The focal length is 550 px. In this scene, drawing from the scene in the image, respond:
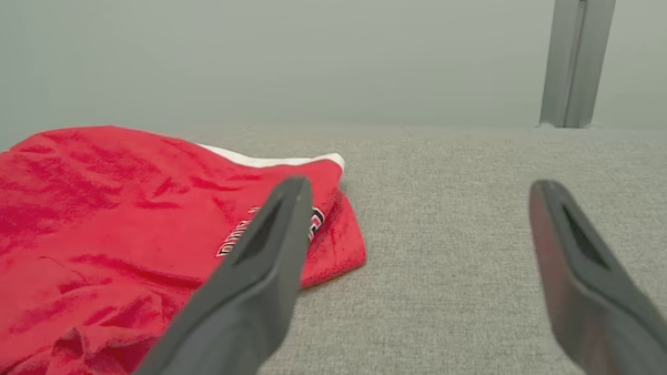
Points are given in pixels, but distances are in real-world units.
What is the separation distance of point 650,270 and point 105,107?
790 mm

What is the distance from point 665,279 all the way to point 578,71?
0.518 m

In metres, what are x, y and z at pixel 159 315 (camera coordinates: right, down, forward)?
(-0.079, 0.059, 0.262)

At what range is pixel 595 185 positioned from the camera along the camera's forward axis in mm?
361

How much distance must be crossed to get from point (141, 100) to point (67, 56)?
118mm

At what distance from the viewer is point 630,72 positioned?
0.707 metres

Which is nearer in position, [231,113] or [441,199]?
[441,199]

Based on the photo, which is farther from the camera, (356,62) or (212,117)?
(212,117)

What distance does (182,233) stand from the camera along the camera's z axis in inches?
13.44

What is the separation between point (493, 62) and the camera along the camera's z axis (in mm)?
731

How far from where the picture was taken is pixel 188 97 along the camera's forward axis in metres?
0.827

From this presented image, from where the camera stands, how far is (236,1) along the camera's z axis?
0.742 meters

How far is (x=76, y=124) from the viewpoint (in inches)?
34.52

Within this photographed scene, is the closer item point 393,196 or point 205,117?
point 393,196

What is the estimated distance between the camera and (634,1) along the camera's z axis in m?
0.659

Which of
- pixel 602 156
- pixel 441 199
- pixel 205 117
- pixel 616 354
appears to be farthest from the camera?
pixel 205 117

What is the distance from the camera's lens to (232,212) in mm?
354

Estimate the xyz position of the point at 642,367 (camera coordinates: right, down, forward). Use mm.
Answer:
(40, 23, 66)

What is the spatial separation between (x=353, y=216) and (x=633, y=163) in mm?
224

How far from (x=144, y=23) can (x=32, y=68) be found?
197 millimetres

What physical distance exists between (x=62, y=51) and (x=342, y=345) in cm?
73.2

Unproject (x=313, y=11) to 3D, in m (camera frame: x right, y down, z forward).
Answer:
(-0.026, -0.239, 0.732)

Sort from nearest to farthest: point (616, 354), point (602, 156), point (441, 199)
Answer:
point (616, 354) → point (441, 199) → point (602, 156)
